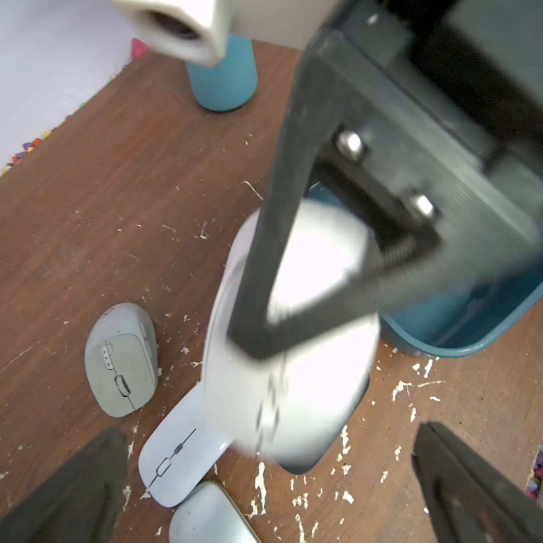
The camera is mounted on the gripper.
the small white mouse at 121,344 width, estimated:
7 cm
